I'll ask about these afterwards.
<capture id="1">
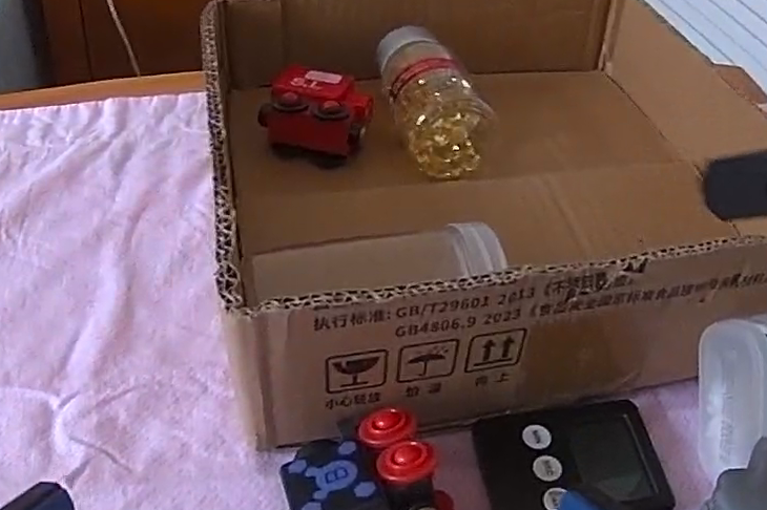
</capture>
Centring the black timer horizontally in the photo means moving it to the left.
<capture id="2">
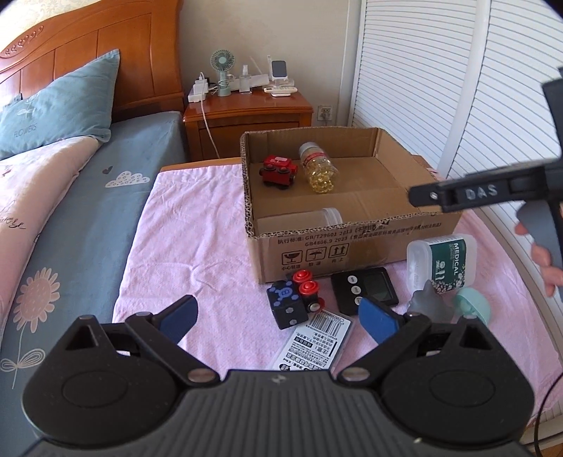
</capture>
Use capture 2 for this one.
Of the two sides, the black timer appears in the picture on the right.
